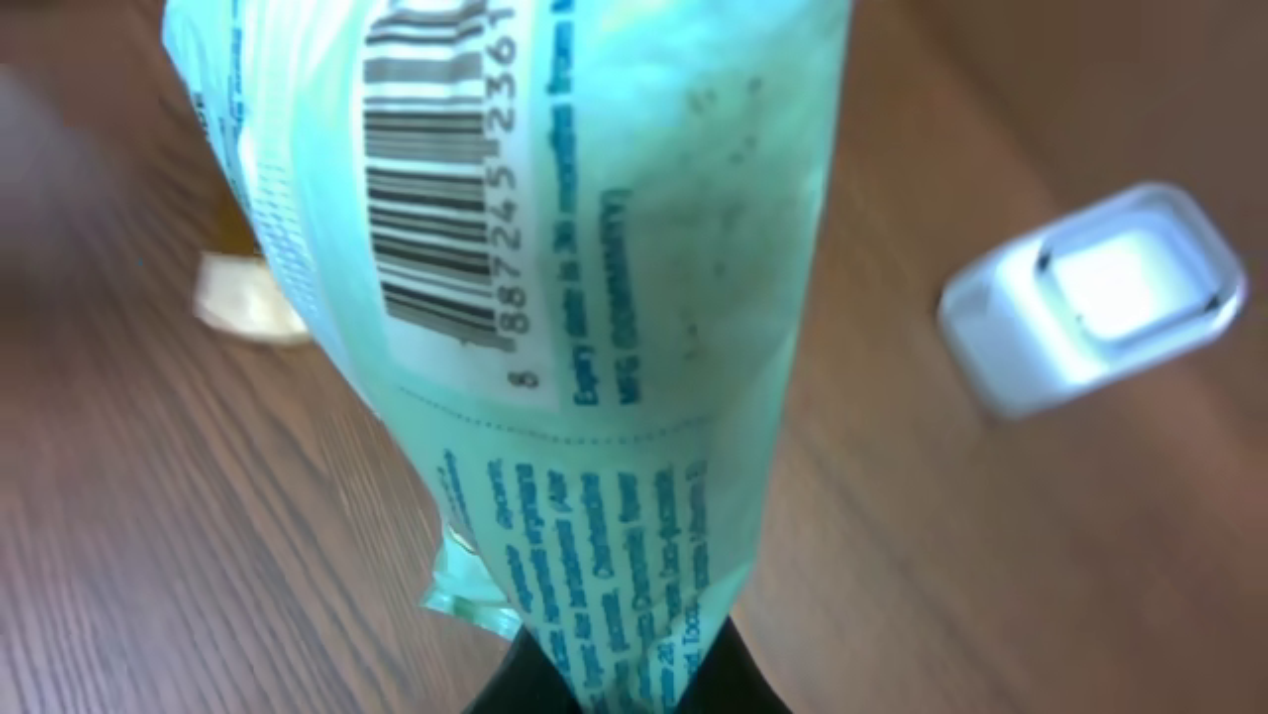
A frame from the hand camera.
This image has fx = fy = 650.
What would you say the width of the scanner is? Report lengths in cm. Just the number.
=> 9.6
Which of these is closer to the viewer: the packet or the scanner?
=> packet
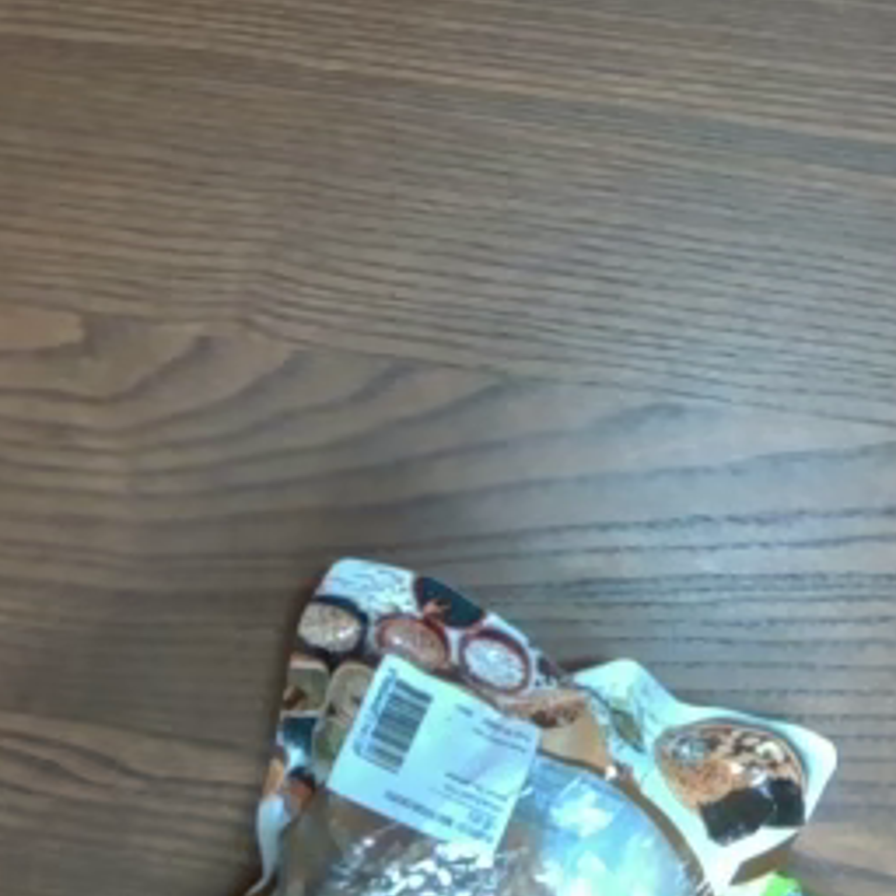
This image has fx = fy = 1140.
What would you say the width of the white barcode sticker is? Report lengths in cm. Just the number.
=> 4.9
